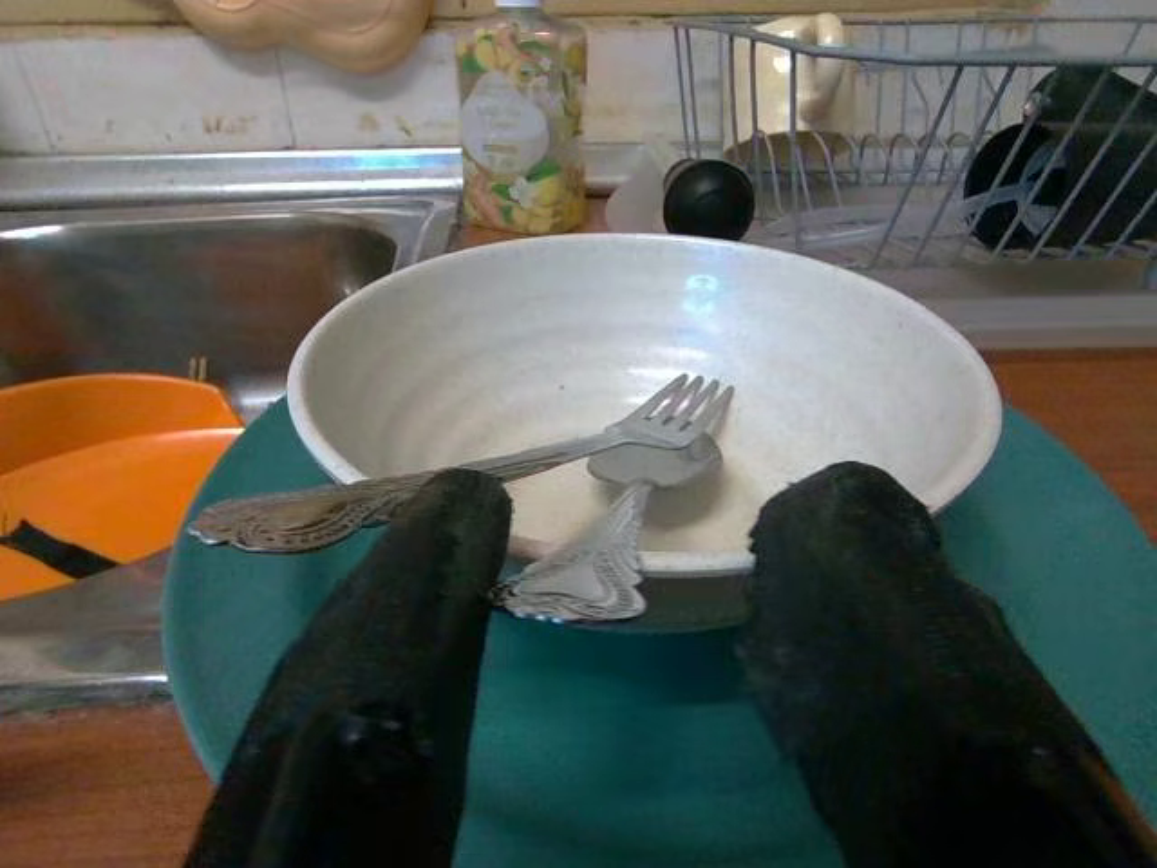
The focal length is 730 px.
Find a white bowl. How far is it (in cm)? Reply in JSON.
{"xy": [516, 344], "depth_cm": 24.0}
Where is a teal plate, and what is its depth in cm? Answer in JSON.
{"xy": [620, 751], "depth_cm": 15.3}
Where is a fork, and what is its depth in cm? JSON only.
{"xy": [308, 519], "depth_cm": 10.8}
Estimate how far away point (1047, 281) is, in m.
0.376
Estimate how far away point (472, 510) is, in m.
0.092
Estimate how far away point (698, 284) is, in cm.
24.1
